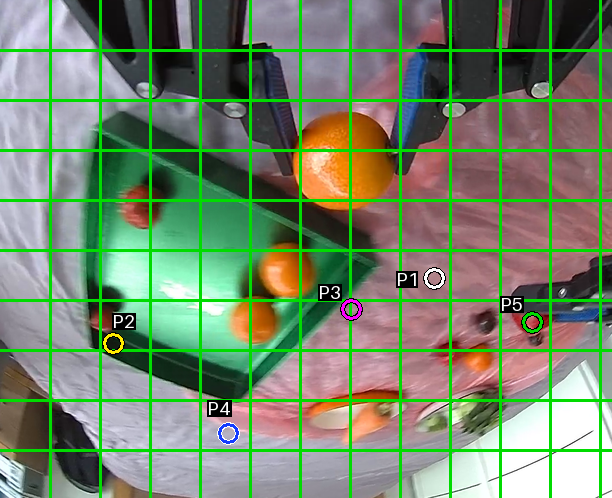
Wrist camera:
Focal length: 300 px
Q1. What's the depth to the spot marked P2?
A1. 32.3 centimeters

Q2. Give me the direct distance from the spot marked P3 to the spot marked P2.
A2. 30.7 centimeters

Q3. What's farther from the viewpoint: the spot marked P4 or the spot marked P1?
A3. the spot marked P4

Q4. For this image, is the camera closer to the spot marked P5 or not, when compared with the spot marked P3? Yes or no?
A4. yes

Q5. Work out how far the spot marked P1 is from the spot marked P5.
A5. 11.9 centimeters

